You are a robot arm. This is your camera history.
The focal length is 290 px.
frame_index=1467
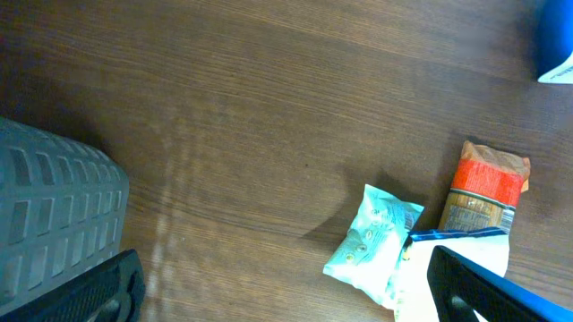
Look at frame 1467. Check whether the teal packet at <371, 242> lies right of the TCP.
yes
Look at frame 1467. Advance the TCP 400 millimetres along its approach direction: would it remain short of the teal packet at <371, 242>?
no
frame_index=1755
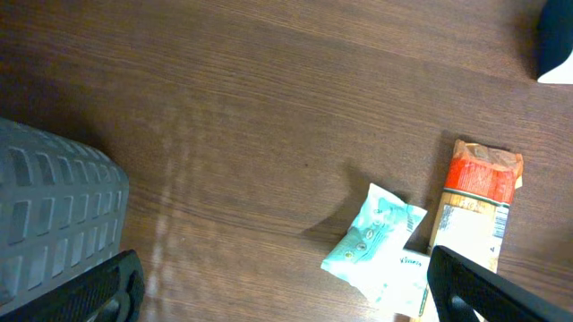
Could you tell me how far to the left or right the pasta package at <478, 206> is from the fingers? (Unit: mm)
233 millimetres to the right
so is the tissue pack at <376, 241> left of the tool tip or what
no
